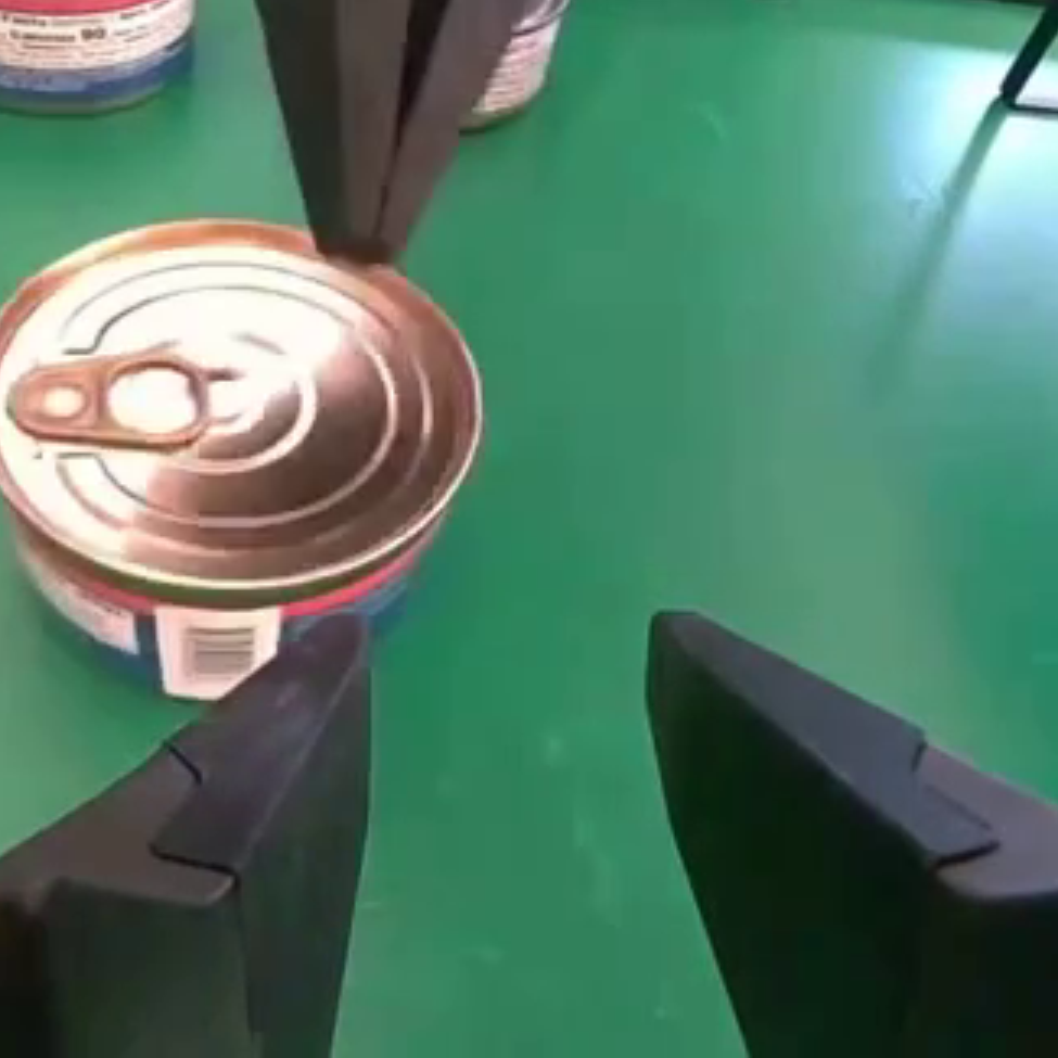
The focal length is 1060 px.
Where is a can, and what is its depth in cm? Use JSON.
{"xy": [229, 385], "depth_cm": 17.2}
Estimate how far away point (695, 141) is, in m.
0.342
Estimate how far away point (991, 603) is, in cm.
23.5
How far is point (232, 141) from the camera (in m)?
0.301
